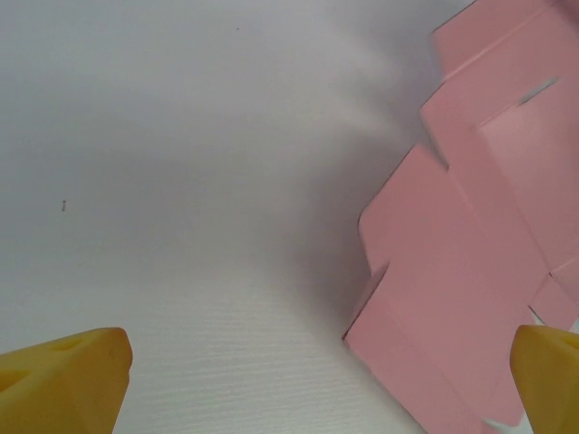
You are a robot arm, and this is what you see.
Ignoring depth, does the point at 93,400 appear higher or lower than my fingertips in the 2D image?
lower

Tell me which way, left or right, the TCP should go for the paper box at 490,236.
right

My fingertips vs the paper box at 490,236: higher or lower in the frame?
lower

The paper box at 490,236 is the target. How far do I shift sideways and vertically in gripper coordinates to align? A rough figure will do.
13 cm right, then 7 cm down

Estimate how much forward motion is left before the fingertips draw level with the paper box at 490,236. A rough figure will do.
18 cm

